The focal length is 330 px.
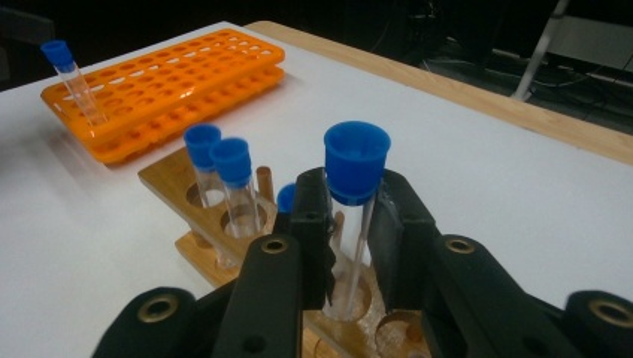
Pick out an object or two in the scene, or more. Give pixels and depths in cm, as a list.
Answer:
- tube (353,217): 8.2 cm

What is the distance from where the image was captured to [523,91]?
4.928 ft

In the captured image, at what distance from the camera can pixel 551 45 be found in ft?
4.54

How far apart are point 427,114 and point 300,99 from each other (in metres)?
0.15

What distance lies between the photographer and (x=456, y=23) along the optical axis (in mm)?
1856

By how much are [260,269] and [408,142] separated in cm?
30.4

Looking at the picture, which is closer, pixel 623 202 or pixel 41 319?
pixel 41 319

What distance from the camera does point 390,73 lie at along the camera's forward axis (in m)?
0.50

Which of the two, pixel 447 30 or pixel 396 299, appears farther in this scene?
pixel 447 30

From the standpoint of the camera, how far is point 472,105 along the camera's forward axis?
429 mm

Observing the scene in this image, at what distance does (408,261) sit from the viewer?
75 mm

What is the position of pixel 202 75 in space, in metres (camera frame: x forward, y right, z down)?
(0.358, -0.126, -0.114)

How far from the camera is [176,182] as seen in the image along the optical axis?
0.591 ft

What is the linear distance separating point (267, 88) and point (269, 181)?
0.829ft

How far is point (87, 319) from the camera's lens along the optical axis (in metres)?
0.21

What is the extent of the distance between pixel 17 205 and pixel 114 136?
102 millimetres

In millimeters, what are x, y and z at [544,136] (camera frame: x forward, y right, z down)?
(346, 245, -45)

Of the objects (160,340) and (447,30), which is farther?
(447,30)
